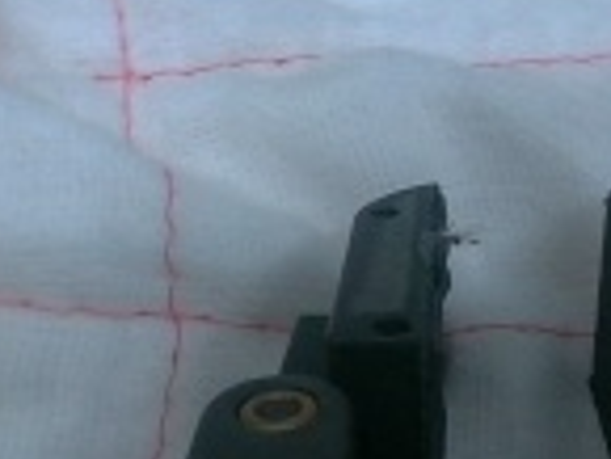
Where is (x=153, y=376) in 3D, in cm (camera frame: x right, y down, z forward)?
(-1.7, 1.7, 11.1)

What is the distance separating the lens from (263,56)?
0.136 m

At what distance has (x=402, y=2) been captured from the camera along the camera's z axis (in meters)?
0.139

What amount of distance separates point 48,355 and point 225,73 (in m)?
0.048

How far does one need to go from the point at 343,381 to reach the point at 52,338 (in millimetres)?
48

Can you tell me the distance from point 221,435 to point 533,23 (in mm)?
94

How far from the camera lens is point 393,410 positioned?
0.252 feet

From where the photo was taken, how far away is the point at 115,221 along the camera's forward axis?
0.393ft

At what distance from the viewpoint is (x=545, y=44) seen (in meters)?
0.138

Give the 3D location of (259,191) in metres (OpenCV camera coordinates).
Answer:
(-0.006, -0.005, 0.124)

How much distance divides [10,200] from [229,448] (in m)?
0.064

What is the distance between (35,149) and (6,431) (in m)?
0.039

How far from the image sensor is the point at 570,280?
11.1cm

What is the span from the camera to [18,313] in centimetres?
11.5

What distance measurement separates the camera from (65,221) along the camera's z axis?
0.393 ft

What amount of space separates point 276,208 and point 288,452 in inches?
2.29

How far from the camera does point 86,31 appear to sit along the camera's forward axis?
0.142m

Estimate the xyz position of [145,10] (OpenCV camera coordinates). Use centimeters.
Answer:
(-2.4, -3.3, 14.3)
